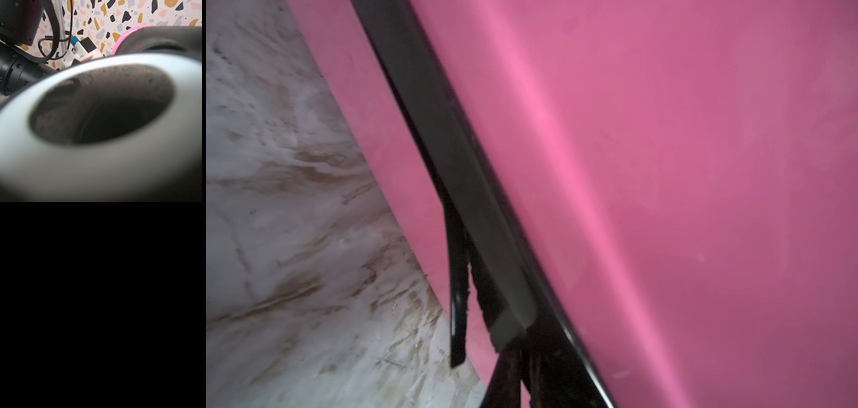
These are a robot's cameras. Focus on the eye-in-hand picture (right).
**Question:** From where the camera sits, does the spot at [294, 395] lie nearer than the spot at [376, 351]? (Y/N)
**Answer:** Y

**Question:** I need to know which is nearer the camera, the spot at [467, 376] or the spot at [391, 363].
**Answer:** the spot at [391, 363]

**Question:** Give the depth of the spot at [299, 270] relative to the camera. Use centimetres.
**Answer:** 12.1 cm

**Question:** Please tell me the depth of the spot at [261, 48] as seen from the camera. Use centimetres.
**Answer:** 13.1 cm

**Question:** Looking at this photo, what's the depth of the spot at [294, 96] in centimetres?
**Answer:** 13.6 cm

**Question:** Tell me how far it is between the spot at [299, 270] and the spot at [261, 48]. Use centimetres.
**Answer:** 12.2 cm

